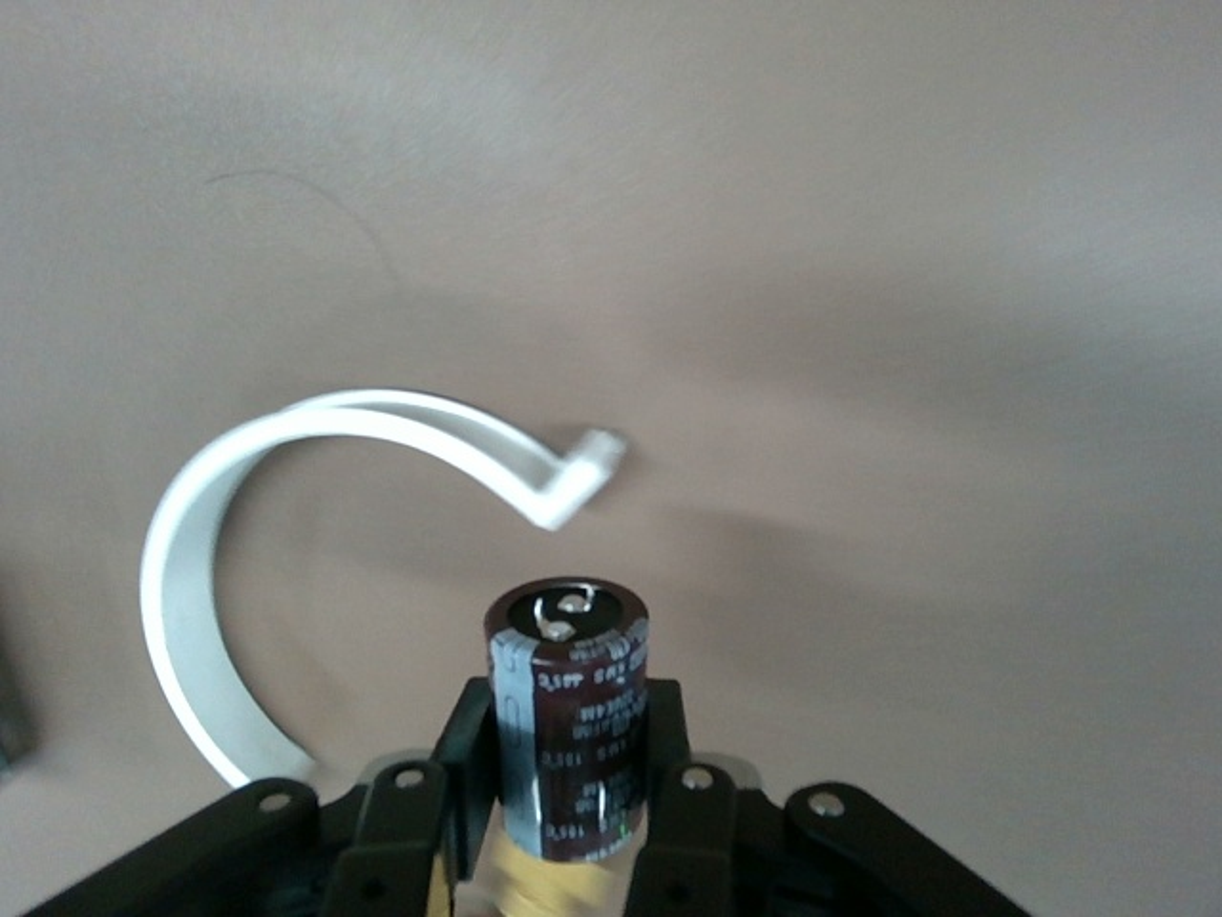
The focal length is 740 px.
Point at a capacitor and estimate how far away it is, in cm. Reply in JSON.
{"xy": [566, 639], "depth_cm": 13.2}
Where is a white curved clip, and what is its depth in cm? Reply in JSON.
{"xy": [545, 486], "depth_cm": 20.6}
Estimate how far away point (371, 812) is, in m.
0.107
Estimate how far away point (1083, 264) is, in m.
0.187
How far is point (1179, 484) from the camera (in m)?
0.201
